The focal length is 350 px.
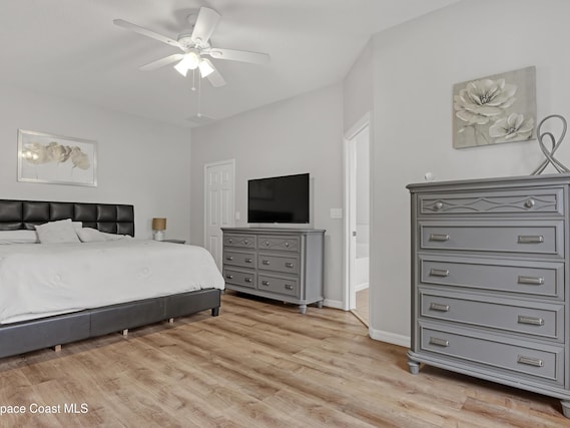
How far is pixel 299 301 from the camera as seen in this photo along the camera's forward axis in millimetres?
4071

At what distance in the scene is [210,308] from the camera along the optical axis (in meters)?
3.75

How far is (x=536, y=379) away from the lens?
204cm

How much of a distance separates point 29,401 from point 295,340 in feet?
6.34

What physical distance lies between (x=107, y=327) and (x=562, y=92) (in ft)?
12.4

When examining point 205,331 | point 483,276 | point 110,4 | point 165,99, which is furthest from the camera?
point 165,99

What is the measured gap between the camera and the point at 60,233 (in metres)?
4.07

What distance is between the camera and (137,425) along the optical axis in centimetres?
178

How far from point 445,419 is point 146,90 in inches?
182

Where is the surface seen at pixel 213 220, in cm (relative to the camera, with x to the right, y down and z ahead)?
(-121, 10, 593)

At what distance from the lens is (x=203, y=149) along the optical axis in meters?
6.14

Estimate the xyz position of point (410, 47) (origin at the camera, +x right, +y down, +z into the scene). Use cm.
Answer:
(106, -141, 301)

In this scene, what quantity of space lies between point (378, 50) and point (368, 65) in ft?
0.64

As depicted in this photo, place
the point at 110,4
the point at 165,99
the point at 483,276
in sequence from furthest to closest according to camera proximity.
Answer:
the point at 165,99 > the point at 110,4 > the point at 483,276

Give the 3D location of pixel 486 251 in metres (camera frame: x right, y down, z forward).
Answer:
(1.24, 0.23, 2.22)

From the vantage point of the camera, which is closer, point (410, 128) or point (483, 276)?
point (483, 276)

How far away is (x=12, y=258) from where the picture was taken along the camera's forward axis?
249 cm

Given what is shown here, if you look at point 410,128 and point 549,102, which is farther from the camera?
point 410,128

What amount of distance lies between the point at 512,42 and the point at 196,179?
16.2 ft

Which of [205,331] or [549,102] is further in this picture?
[205,331]

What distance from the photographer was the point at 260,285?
4488 millimetres

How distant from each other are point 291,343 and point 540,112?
252 centimetres

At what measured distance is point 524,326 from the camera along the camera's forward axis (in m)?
2.08
